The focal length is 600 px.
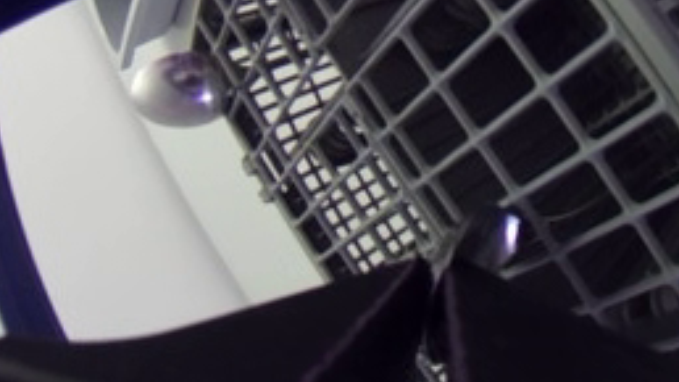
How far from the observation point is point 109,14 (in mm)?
510

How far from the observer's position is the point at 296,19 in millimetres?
147

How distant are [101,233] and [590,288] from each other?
623 mm

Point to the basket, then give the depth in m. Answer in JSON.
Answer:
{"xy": [648, 27], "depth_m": 0.083}

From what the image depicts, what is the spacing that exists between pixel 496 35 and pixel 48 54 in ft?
2.442

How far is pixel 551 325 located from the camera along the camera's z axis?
0.068 meters

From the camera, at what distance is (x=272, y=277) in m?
0.573

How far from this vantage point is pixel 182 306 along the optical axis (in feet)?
2.119

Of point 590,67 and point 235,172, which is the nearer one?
point 590,67

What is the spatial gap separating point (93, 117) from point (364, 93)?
2.110ft

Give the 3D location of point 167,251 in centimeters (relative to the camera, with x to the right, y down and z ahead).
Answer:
(-19.9, 7.2, 66.6)

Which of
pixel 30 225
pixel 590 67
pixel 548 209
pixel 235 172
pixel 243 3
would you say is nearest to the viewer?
pixel 590 67

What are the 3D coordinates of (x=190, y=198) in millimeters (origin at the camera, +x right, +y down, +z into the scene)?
(-169, 12, 664)

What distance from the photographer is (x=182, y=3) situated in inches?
18.96

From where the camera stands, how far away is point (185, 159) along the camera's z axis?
2.049 feet

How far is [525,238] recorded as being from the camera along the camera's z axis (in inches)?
4.84

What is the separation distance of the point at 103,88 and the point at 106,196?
0.147m

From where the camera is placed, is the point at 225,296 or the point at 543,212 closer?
the point at 543,212
